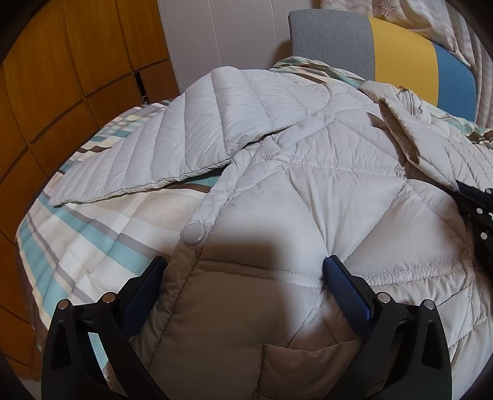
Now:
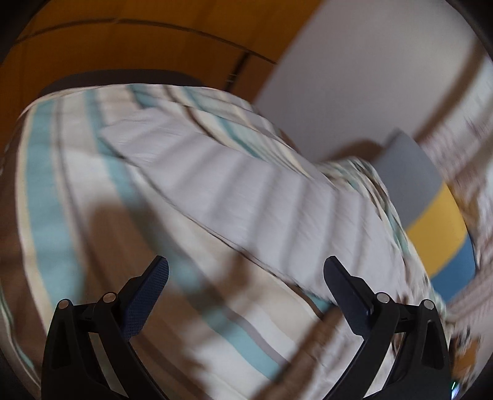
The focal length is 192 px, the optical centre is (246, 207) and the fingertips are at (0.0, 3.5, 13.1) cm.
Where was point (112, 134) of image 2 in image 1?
[54, 199]
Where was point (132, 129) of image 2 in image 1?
[61, 186]
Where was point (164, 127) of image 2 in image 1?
[77, 170]
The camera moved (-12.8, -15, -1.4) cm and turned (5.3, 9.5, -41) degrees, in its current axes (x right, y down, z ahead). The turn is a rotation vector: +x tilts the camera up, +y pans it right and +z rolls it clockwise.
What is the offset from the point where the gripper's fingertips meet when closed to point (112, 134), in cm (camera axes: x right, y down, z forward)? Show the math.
In image 1: (54, 199)
Lens distortion: too large to triangulate
Estimated depth ≈ 19.7 cm
Right of the camera ≈ -18.0 cm
Down from the camera ≈ -9.8 cm
From the fingertips = (right, down, depth) − fingertips = (-18.0, -9.8, 19.7) − (0.0, 3.5, 13.1) = (-18.0, -13.3, 6.6) cm
If I closed now, would that point be between the fingertips? no
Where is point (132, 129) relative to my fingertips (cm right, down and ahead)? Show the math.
In image 1: (61, 186)
Lens distortion: too large to triangulate
Estimated depth ≈ 21.0 cm
Right of the camera ≈ -15.3 cm
Down from the camera ≈ -10.5 cm
From the fingertips = (right, down, depth) − fingertips = (-15.3, -10.5, 21.0) − (0.0, 3.5, 13.1) = (-15.3, -14.0, 7.9) cm
If I closed now, would that point be between the fingertips? no
